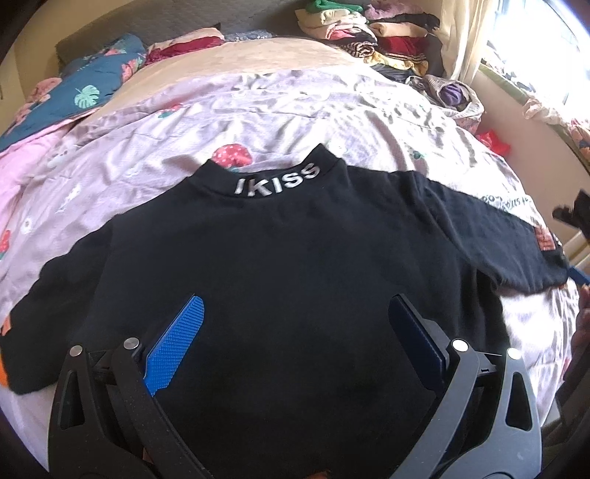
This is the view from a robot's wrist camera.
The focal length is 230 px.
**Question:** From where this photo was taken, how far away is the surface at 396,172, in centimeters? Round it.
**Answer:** 25 centimeters

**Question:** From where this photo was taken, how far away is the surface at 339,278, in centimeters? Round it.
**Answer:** 18 centimeters

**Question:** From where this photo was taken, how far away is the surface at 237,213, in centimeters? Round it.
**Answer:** 21 centimeters

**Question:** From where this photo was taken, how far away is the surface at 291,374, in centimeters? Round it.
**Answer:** 13 centimeters

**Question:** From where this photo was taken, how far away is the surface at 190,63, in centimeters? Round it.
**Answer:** 70 centimeters

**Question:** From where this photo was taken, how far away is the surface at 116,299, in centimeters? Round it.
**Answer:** 15 centimeters

